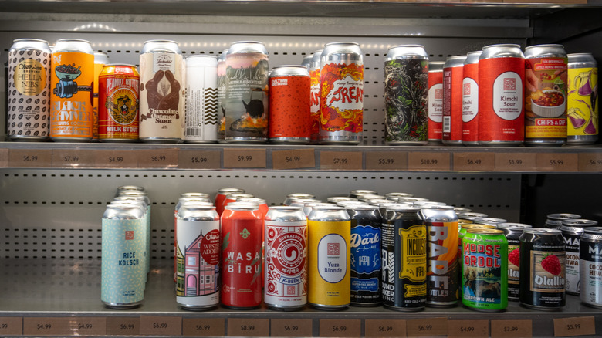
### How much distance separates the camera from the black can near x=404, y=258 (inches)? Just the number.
41.6

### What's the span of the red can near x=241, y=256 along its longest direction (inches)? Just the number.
6.3

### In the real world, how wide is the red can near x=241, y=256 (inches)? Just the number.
2.3

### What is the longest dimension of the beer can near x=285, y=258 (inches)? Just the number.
6.1

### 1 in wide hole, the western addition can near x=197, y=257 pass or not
no

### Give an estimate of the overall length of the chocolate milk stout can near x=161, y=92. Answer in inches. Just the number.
6.1

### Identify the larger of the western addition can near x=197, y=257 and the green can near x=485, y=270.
western addition can

